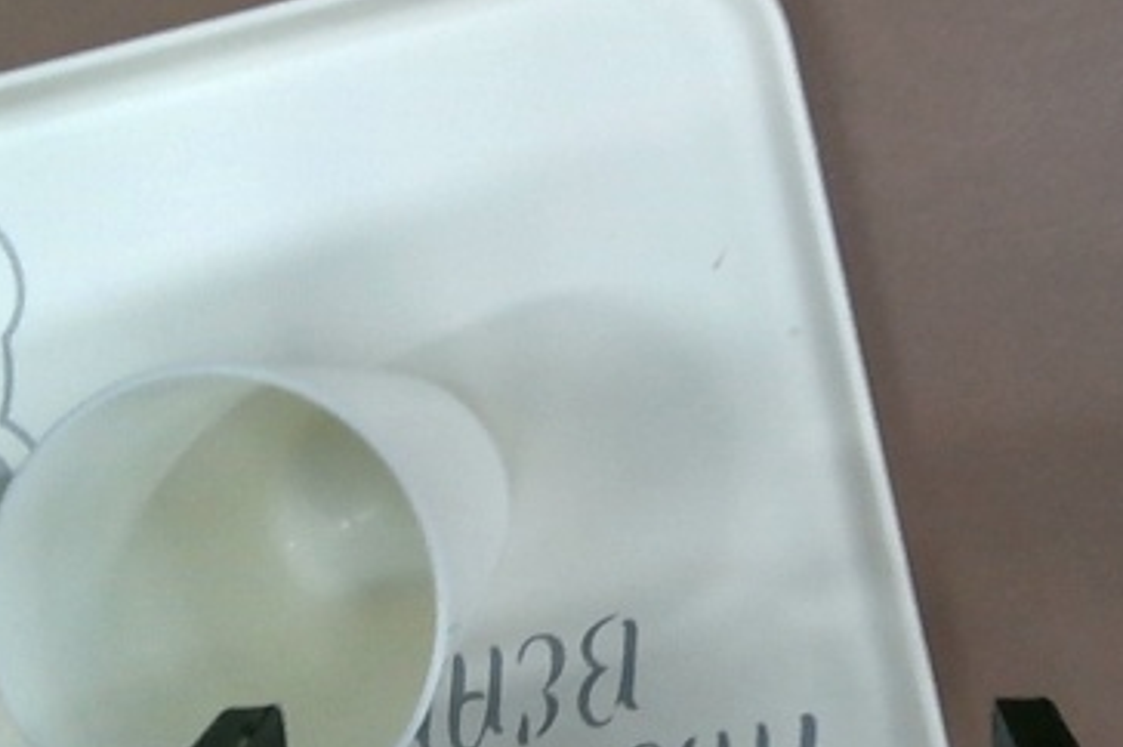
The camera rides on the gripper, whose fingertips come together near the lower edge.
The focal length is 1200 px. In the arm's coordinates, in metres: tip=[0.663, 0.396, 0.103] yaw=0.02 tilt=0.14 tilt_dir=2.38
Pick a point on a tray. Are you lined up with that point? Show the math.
Tray: at (513, 174)
Spot straight below the gripper: (710, 547)
Error right in the image ≈ -0.042 m
Error up in the image ≈ 0.084 m
Image right, in the arm's axes = (cos(yaw), sin(yaw)) = (cos(0.02), sin(0.02)) = (1.000, 0.020)
Image up, in the arm's axes = (-sin(yaw), cos(yaw)) = (-0.020, 1.000)
Move = error right × image right + error up × image up = -0.042 × (1.000, 0.020) + 0.084 × (-0.020, 1.000) = (-0.044, 0.083) m
Goal = tip + move = (0.663, 0.396) + (-0.044, 0.083) = (0.619, 0.479) m
Length of the move = √((-0.044)² + 0.083²) = 0.094 m
Lined up (within 0.02 m)? 0.094 ≥ 0.02, so no
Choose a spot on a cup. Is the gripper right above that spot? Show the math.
Cup: at (226, 535)
Spot straight below the gripper: (710, 547)
Error right in the image ≈ -0.099 m
Error up in the image ≈ 0.007 m
Image right, in the arm's axes = (cos(yaw), sin(yaw)) = (cos(0.02), sin(0.02)) = (1.000, 0.020)
Image up, in the arm's axes = (-sin(yaw), cos(yaw)) = (-0.020, 1.000)
Move = error right × image right + error up × image up = -0.099 × (1.000, 0.020) + 0.007 × (-0.020, 1.000) = (-0.099, 0.005) m
Goal = tip + move = (0.663, 0.396) + (-0.099, 0.005) = (0.564, 0.401) m
Length of the move = √((-0.099)² + 0.005²) = 0.099 m
Lined up (within 0.02 m)? 0.099 ≥ 0.02, so no
